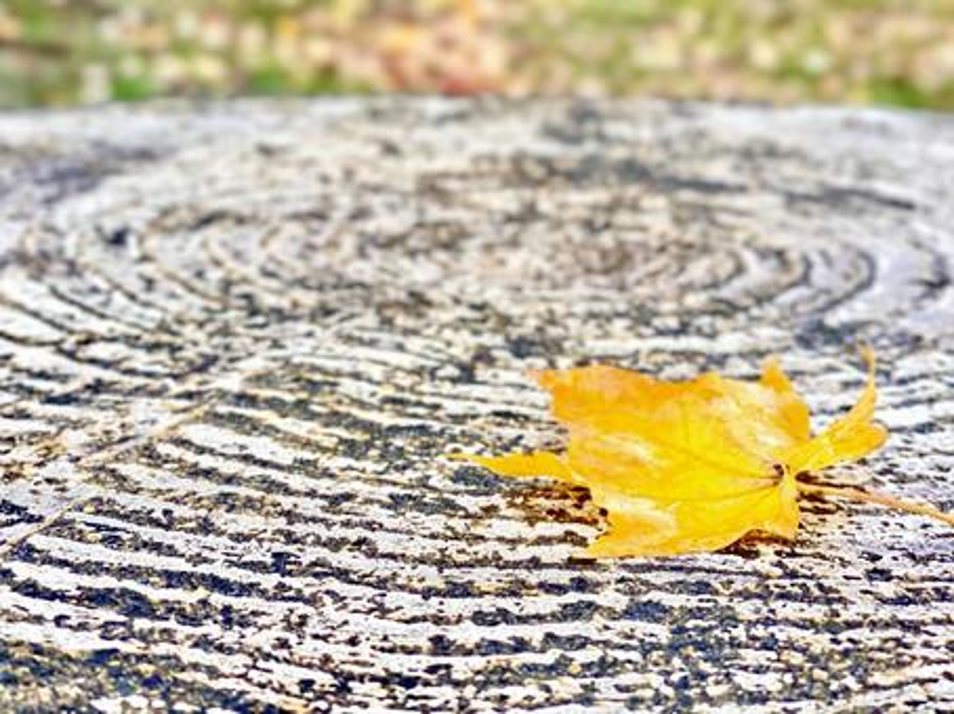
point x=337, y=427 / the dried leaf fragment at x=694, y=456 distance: 8.8 centimetres
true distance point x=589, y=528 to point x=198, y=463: 9.0 centimetres
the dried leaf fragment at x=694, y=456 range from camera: 47.8 centimetres
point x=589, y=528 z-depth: 46.9 centimetres
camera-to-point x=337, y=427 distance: 51.4 centimetres
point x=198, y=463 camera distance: 49.2 centimetres
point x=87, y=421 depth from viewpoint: 51.6 centimetres
